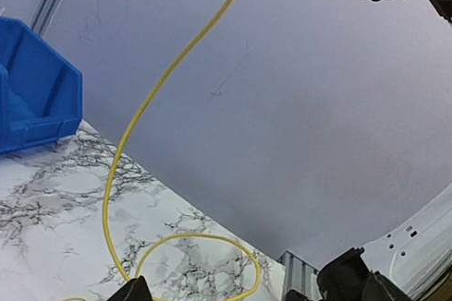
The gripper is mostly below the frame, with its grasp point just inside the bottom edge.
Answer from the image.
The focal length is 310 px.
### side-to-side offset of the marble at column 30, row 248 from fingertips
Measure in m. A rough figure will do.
left by 0.23

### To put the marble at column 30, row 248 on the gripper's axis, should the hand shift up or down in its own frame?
down

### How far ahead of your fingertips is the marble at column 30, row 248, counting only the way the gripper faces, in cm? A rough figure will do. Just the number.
11

